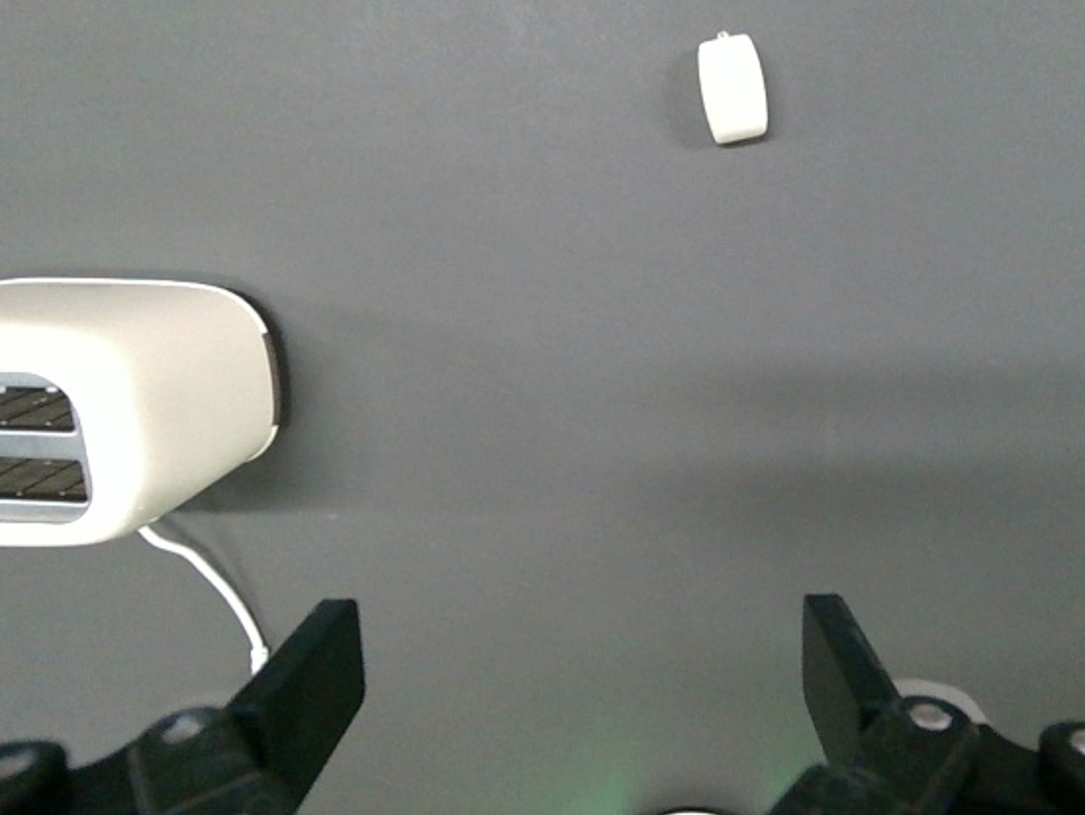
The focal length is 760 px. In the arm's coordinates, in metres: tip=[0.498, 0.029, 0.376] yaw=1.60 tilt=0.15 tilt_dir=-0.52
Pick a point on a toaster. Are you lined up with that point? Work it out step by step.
Toaster: at (140, 402)
Spot straight below the gripper: (659, 331)
Gap right in the image: about -0.279 m
Gap up in the image: about -0.010 m
Image right, in the arm's axes = (cos(yaw), sin(yaw)) = (cos(1.60), sin(1.60)) = (-0.029, 1.000)
Image up, in the arm's axes = (-sin(yaw), cos(yaw)) = (-1.000, -0.029)
Move = gap right * image right + gap up * image up = -0.279 * (-0.029, 1.000) + (-0.010) * (-1.000, -0.029) = (0.018, -0.279) m
Target = tip + move = (0.498, 0.029) + (0.018, -0.279) = (0.516, -0.250) m
Distance to move = sqrt(0.018^2 + (-0.279)^2) = 0.280 m
Lined up (within 0.02 m)? 0.280 >= 0.02, so no
